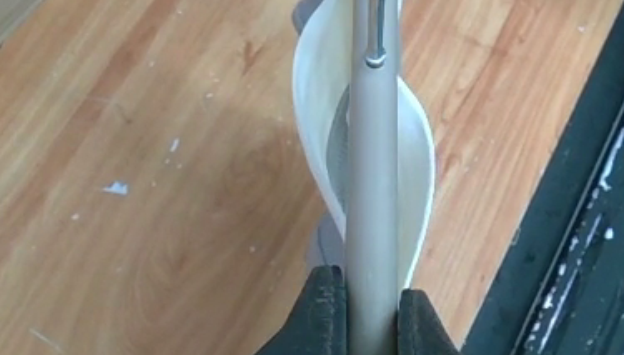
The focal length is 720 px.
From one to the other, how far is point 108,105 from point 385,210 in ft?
1.117

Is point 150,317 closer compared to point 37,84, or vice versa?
point 150,317

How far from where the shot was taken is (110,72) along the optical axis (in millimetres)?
454

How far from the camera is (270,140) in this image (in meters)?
0.451

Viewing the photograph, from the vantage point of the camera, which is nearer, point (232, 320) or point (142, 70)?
point (232, 320)

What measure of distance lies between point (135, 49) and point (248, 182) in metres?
0.109

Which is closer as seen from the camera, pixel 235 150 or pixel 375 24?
pixel 375 24

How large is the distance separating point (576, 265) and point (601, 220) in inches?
1.42

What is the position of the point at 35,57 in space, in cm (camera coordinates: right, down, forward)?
(-16.4, -7.1, 45.2)

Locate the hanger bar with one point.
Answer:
(380, 50)

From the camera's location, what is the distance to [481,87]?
1.560 ft

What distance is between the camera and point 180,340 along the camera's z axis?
414mm

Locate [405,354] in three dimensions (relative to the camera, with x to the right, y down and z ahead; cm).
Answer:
(1.3, 2.5, 10.1)

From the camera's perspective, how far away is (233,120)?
0.453 metres

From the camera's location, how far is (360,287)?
13.0 cm

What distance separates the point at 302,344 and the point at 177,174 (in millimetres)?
345

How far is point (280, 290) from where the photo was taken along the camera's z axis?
426 millimetres

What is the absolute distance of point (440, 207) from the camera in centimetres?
44.9
